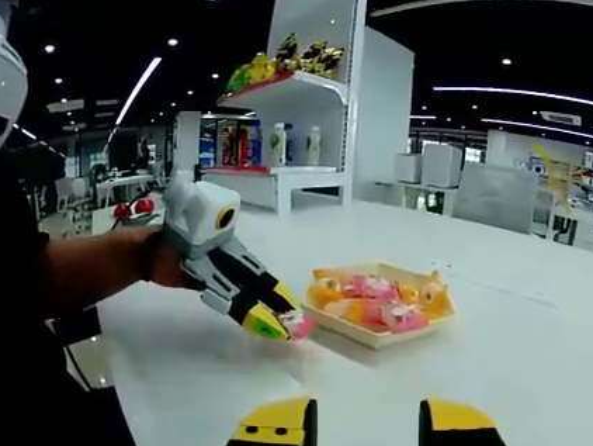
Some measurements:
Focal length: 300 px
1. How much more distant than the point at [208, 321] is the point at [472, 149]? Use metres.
The point at [472, 149] is 4.52 m farther back.
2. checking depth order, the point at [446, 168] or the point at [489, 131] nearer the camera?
That would be the point at [446, 168].
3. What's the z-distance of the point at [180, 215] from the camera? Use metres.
The depth is 0.29 m.
